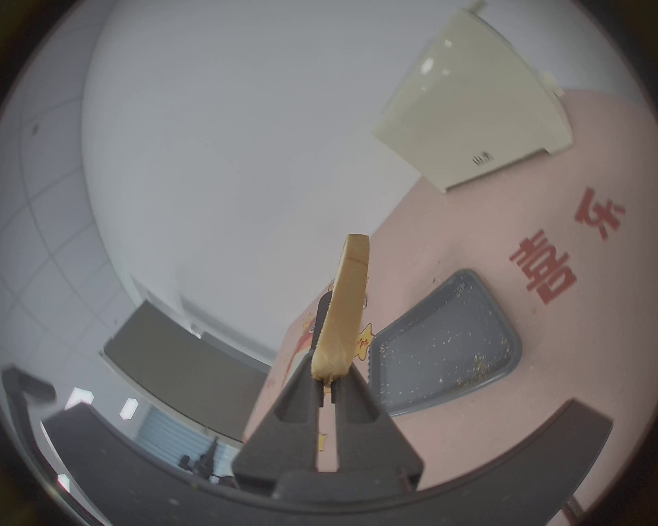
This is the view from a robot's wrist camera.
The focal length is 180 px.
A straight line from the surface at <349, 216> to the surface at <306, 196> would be 132 millimetres long.
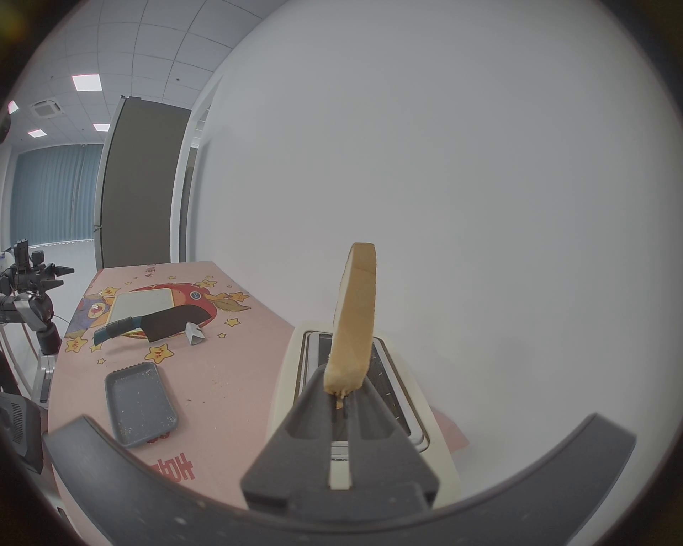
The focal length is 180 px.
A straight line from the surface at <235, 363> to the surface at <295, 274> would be 252 millimetres long.
